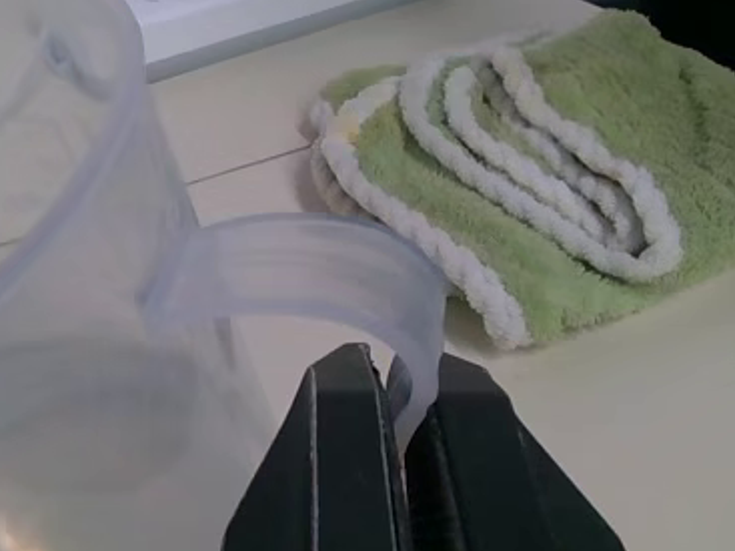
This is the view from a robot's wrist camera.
lens-to-spot at (637, 309) distance = 9.0 in
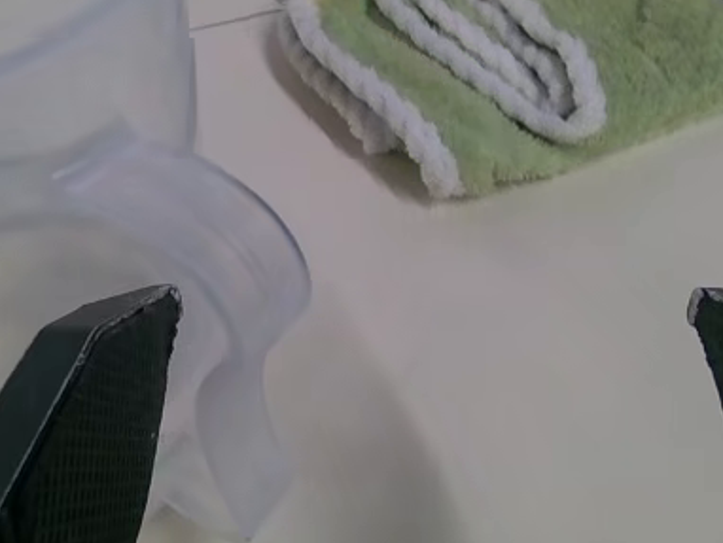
lens-to-folded green towel at pixel (519, 44) distance = 9.8 in
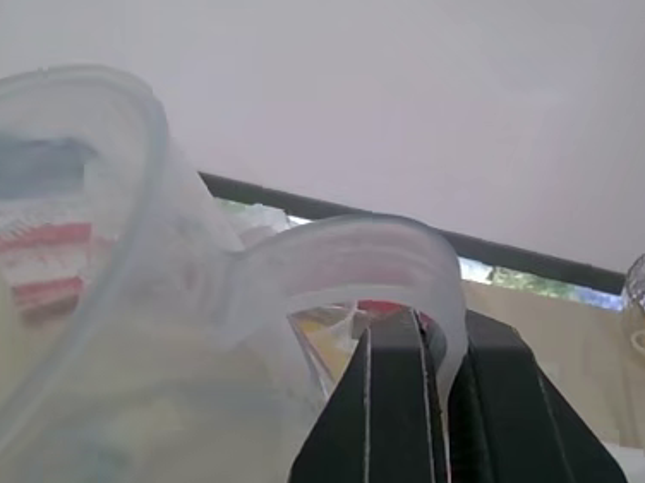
lens-to-spot at (366, 259) distance = 3.7 in
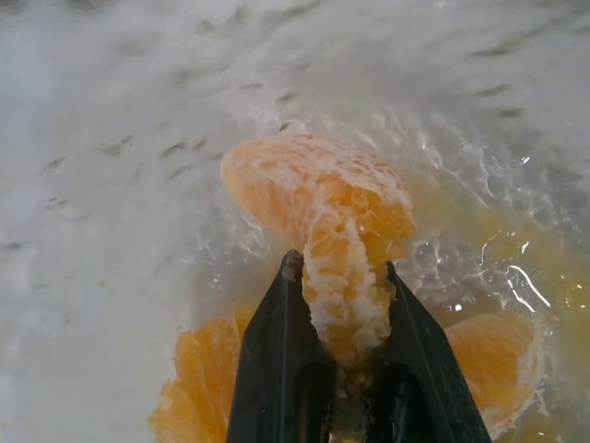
lens-to-spot at (131, 247) distance = 4.6 in
